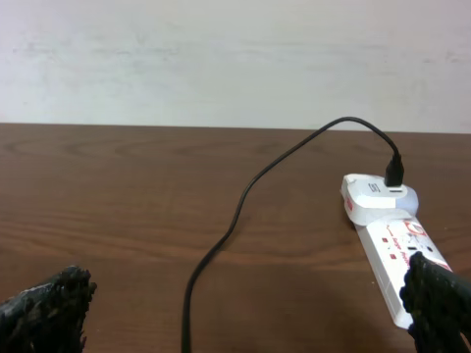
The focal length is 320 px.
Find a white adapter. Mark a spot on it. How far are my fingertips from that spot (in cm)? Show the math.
Where the fingertips would meet: at (236, 292), depth ~ 9.5 cm
White adapter: at (381, 206), depth ~ 32.5 cm
Ahead = object depth - fingertip depth = 32.5 - 9.5 = 23.0 cm
Right of the fingertips ~ 14.7 cm
Down from the fingertips ~ -0.3 cm
Straight-line distance = sqrt(ahead**2 + right**2 + down**2) = sqrt(23.0**2 + 14.7**2 + (-0.3)**2) = 27.3 cm
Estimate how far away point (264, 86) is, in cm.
57.8
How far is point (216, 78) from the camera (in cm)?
57.5
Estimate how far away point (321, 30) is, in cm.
52.6
